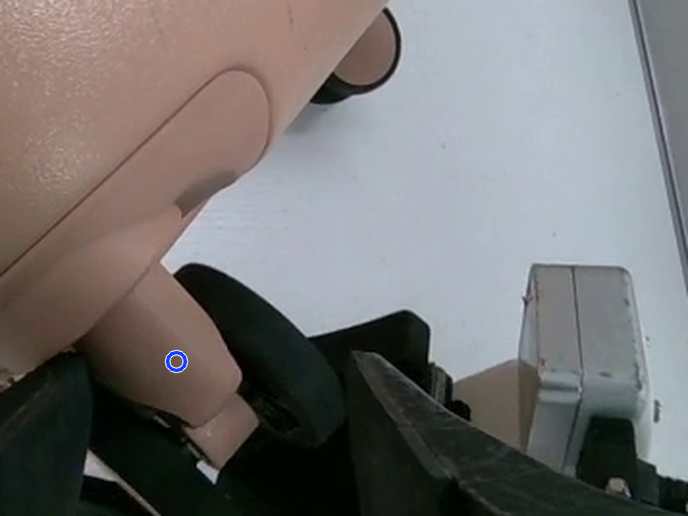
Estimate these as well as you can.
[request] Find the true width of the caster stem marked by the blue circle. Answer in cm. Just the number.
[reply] 2.0
